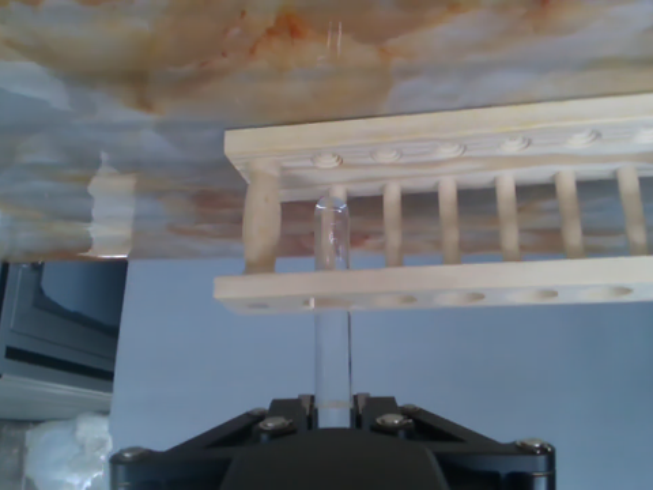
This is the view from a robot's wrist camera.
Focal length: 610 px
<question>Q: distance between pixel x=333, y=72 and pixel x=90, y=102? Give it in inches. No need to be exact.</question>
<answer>4 in.</answer>
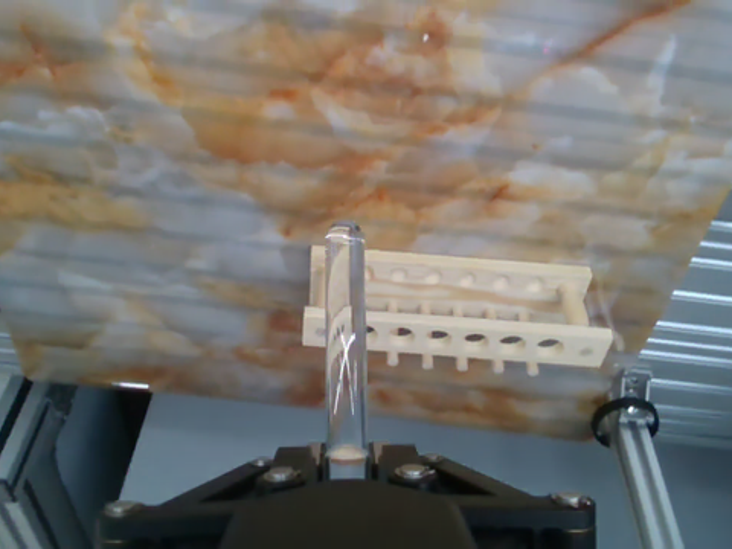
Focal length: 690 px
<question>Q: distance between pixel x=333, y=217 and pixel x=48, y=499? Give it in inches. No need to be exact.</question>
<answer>21 in.</answer>
